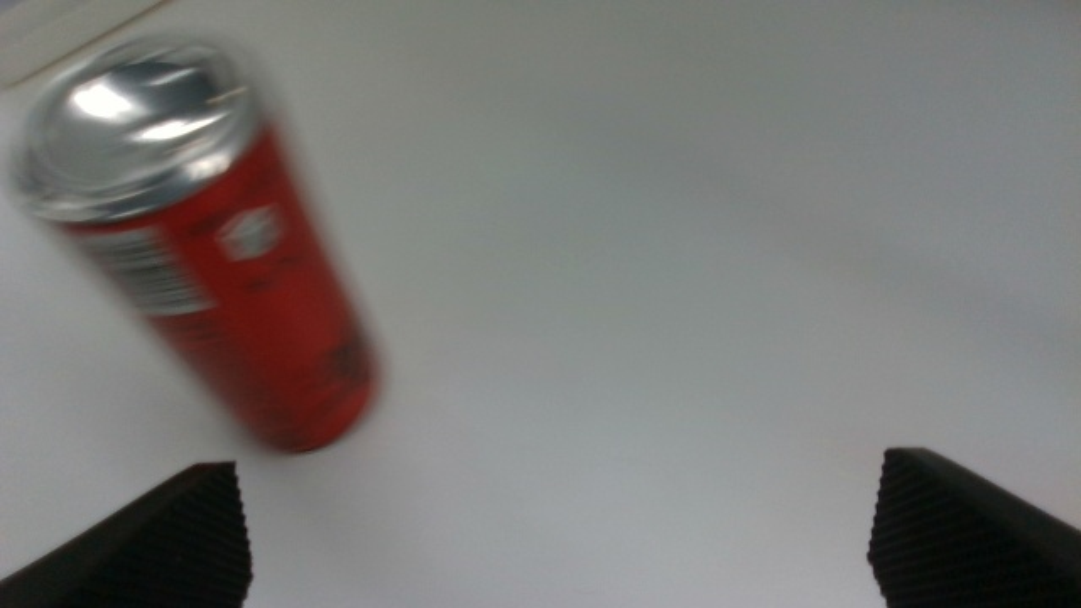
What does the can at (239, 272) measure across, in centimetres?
5.8 cm
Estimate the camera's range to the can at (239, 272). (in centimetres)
20.8 cm
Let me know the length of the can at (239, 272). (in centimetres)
13.7 cm
